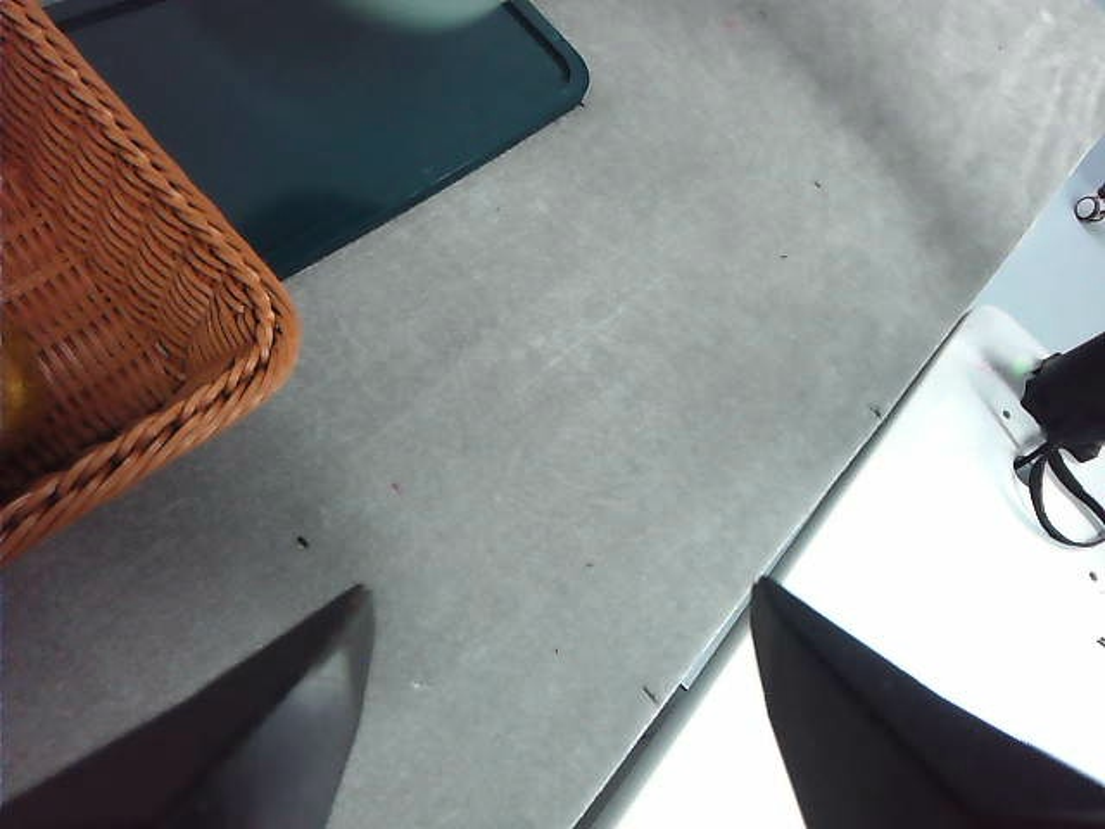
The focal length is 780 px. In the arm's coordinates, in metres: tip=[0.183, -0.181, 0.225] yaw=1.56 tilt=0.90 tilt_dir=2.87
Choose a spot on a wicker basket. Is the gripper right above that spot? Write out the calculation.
Wicker basket: at (163, 332)
Going straight down, the gripper lands at: (403, 744)
Offset right in the image ≈ -0.111 m
Offset up in the image ≈ 0.144 m
Image right, in the arm's axes = (cos(yaw), sin(yaw)) = (cos(1.56), sin(1.56)) = (0.011, 1.000)
Image up, in the arm's axes = (-sin(yaw), cos(yaw)) = (-1.000, 0.011)
Move = offset right * image right + offset up * image up = -0.111 * (0.011, 1.000) + 0.144 * (-1.000, 0.011) = (-0.145, -0.109) m
Target = tip + move = (0.183, -0.181) + (-0.145, -0.109) = (0.038, -0.290) m
Length of the move = sqrt((-0.145)^2 + (-0.109)^2) = 0.181 m
Lined up (within 0.02 m)? 0.181 >= 0.02, so no
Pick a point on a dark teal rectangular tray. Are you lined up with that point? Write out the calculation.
Dark teal rectangular tray: at (316, 116)
Going straight down, the gripper lands at: (403, 744)
Offset right in the image ≈ -0.072 m
Offset up in the image ≈ 0.281 m
Image right, in the arm's axes = (cos(yaw), sin(yaw)) = (cos(1.56), sin(1.56)) = (0.011, 1.000)
Image up, in the arm's axes = (-sin(yaw), cos(yaw)) = (-1.000, 0.011)
Move = offset right * image right + offset up * image up = -0.072 * (0.011, 1.000) + 0.281 * (-1.000, 0.011) = (-0.282, -0.069) m
Target = tip + move = (0.183, -0.181) + (-0.282, -0.069) = (-0.099, -0.250) m
Length of the move = sqrt((-0.282)^2 + (-0.069)^2) = 0.290 m
Lined up (within 0.02 m)? 0.290 >= 0.02, so no
